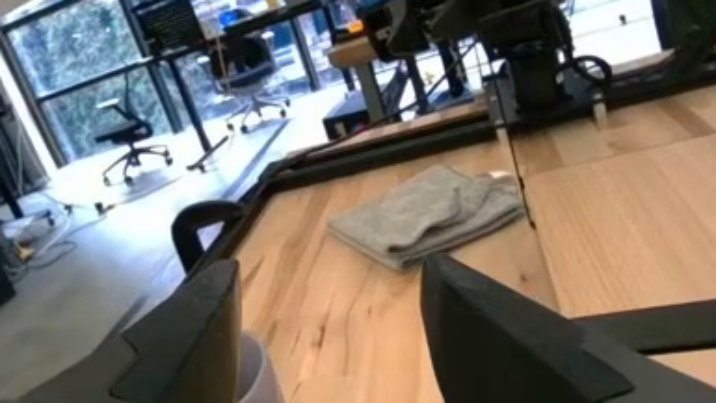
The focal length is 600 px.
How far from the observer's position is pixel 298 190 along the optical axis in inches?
32.80

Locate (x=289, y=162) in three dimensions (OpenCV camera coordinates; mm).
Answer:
(-108, -60, 918)

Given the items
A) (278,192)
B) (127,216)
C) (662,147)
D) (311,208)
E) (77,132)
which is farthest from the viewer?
(77,132)

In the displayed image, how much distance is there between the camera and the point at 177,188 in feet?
15.657

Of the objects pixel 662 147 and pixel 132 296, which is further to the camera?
pixel 132 296

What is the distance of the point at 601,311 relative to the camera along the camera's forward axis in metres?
0.407

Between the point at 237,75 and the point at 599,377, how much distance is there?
5.348m

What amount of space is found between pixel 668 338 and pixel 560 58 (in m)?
0.464

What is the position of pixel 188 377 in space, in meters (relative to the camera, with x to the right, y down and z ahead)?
(-0.020, 0.020, 0.068)

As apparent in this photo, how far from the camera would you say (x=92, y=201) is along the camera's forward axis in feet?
17.147

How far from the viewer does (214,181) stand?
15.159 feet

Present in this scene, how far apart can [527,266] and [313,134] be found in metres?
4.223

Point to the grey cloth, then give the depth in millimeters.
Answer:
[424,216], 583 millimeters

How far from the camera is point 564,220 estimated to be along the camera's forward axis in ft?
1.729

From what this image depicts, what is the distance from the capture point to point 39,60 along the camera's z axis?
17.549 feet

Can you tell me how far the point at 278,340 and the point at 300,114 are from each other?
486.7 cm

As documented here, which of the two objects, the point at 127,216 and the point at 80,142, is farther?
the point at 80,142

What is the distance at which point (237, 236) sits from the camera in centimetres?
72.2
